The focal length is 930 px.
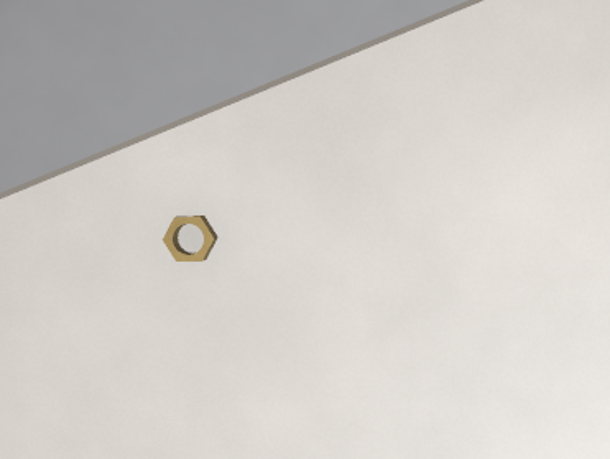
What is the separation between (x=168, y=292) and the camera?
0.28m

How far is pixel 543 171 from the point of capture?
268 mm

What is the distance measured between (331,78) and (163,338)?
0.09 m

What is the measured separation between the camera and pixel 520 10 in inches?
10.49

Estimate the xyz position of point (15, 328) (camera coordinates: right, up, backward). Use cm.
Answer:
(-8.5, -2.9, -28.3)

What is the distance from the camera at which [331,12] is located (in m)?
1.05

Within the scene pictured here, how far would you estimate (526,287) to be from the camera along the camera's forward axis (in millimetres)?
270

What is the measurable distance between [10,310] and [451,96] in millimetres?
144

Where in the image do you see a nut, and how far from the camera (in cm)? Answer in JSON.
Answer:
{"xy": [173, 239], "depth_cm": 27.2}

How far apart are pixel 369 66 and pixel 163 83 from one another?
2.725 ft

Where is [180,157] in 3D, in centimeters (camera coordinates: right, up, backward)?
(-3.6, 2.1, -27.7)

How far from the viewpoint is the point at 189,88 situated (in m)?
1.07

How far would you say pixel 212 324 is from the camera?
27.8 centimetres

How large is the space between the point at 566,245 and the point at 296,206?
80mm

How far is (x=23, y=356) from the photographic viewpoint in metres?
0.28
